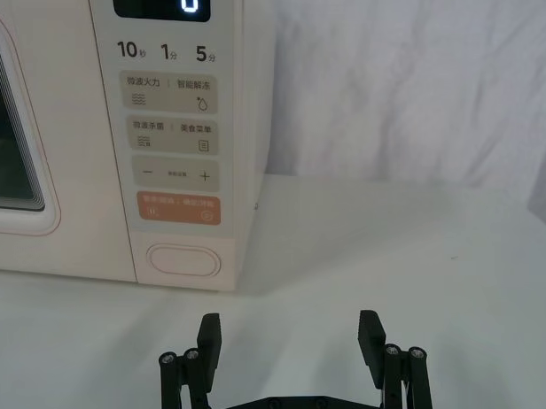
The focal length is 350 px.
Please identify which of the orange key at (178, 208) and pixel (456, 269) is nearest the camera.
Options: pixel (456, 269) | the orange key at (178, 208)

the orange key at (178, 208)

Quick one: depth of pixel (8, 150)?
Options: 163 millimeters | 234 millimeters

234 millimeters

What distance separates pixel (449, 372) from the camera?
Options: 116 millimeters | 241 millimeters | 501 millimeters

241 millimeters

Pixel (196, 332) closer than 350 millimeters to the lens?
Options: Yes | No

Yes

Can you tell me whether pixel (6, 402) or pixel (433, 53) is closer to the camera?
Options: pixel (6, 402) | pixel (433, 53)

pixel (6, 402)

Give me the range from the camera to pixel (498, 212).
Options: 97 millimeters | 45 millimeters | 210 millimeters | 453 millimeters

453 millimeters

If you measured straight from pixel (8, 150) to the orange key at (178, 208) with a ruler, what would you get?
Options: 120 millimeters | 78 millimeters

120 millimeters

